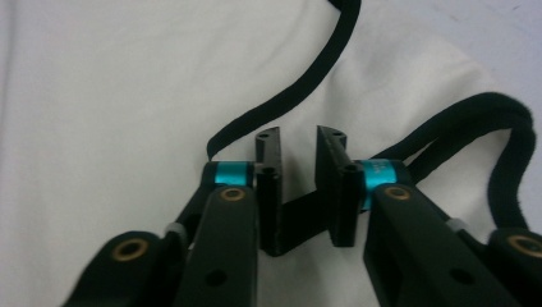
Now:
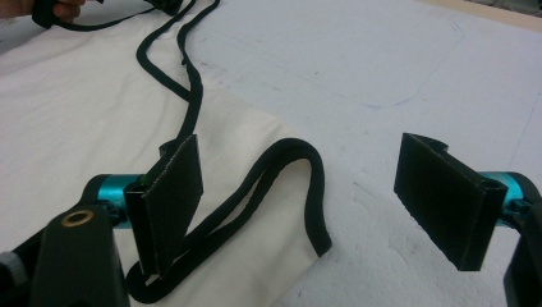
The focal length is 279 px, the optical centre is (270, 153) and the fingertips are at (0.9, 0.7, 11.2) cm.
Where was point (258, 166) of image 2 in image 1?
[440, 124]
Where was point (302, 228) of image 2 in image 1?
[485, 215]
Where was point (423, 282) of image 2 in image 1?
out of view
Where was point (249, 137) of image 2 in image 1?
[426, 75]
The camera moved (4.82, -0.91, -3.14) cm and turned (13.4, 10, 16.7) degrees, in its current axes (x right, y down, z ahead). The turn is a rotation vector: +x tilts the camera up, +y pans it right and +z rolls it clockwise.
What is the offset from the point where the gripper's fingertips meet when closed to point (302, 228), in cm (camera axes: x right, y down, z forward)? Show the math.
In image 1: (485, 215)
Lens distortion: small
Corrected for the turn = (485, 215) rotated by (-13.4, -10, -16.7) degrees = (442, 220)
Parallax in x = 442 - 302 = 140 px
Pixels from centre = 442 - 270 = 172 px
Depth = (focal length * move right - pixels from centre * move ahead) / parallax = (279 * 4.82 - 172 * (-3.14)) / 140 = (1344.78 - (-540.08)) / 140 = 1884.86 / 140 = 13.5 cm
Right of the camera = (x - centre x) * depth / focal length = (302 - 270) * 13.5 / 279 = 1.5 cm
Down from the camera = (y - centre y) * depth / focal length = (228 - 153) * 13.5 / 279 = 3.6 cm
From the fingertips = (right, down, depth) - fingertips = (1.5, 3.6, 13.5) - (0.9, 0.7, 11.2) = (0.6, 2.9, 2.3) cm
Would the fingertips close on that exact spot? no
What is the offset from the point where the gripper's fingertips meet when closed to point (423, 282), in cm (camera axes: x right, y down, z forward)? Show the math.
In image 1: out of view, so can't triangulate
Depth ≈ 12.7 cm
Right of the camera = (x - centre x) * depth / focal length = (423 - 270) * 12.7 / 279 = 7.0 cm
Down from the camera = (y - centre y) * depth / focal length = (282 - 153) * 12.7 / 279 = 5.9 cm
From the fingertips = (right, down, depth) - fingertips = (7.0, 5.9, 12.7) - (0.9, 0.7, 11.2) = (6.1, 5.2, 1.5) cm
Would the fingertips close on that exact spot? no
